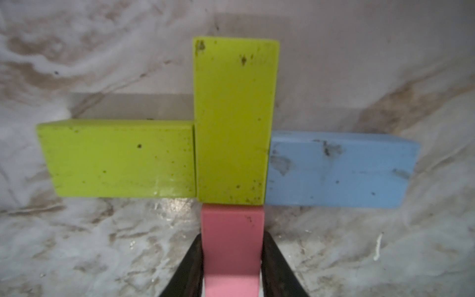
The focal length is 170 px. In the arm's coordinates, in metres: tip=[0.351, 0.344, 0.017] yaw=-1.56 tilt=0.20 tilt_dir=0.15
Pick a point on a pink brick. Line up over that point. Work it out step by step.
Pink brick: pixel (232, 239)
Going straight down, the gripper lands at: (235, 242)
Gap right in the picture ≈ -0.001 m
Gap up in the picture ≈ 0.017 m
Picture right, in the arm's axes = (cos(yaw), sin(yaw)) = (cos(-1.56), sin(-1.56)) = (0.011, -1.000)
Picture up, in the arm's axes = (-sin(yaw), cos(yaw)) = (1.000, 0.011)
Move = gap right * picture right + gap up * picture up = -0.001 * (0.011, -1.000) + 0.017 * (1.000, 0.011) = (0.017, 0.001) m
Target = tip + move = (0.351, 0.344) + (0.017, 0.001) = (0.368, 0.345) m
Distance to move = sqrt(0.017^2 + 0.001^2) = 0.017 m
Lined up already (within 0.02 m)? 0.017 < 0.02, so yes
